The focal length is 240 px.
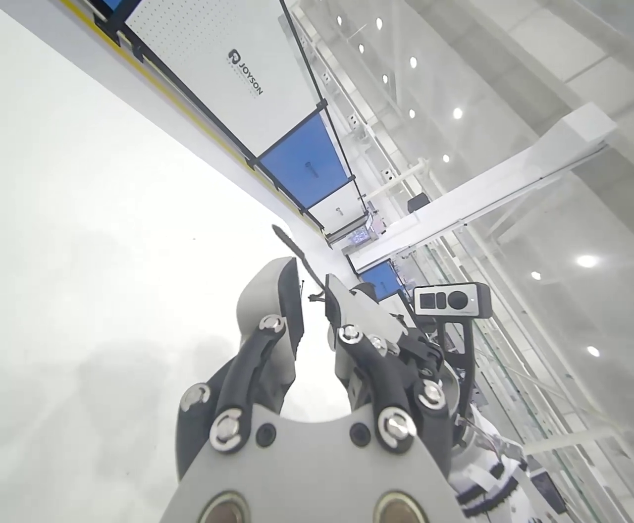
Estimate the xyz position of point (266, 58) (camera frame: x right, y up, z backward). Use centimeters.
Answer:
(-32.3, 161.0, -164.3)

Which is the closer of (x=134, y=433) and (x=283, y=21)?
(x=134, y=433)

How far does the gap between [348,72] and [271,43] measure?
4444 millimetres

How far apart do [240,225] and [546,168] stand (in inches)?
119.92

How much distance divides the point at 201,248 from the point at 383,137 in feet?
18.277

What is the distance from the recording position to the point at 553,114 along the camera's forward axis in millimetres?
2118

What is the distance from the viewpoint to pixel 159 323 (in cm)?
22.6

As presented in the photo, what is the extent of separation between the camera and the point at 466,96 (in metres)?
2.975

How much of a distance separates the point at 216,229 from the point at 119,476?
12.91 inches

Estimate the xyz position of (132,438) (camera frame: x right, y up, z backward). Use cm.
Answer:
(-13.2, -12.1, -16.3)

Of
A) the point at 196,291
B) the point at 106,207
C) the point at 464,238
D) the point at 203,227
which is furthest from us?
the point at 464,238

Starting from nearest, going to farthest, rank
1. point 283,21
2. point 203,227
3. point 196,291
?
point 196,291 < point 203,227 < point 283,21

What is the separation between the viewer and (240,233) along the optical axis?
1.504 feet

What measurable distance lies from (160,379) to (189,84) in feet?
7.303

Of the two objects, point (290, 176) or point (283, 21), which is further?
point (290, 176)

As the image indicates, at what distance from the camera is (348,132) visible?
4.805m

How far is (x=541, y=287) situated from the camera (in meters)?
3.371

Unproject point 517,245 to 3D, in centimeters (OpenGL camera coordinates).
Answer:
(322.7, 47.5, -347.7)

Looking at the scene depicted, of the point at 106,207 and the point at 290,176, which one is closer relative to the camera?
the point at 106,207

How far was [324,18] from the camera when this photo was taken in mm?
4696

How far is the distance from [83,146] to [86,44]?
179.9cm

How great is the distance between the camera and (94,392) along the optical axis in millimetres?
157

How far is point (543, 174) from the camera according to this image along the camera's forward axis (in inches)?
82.92
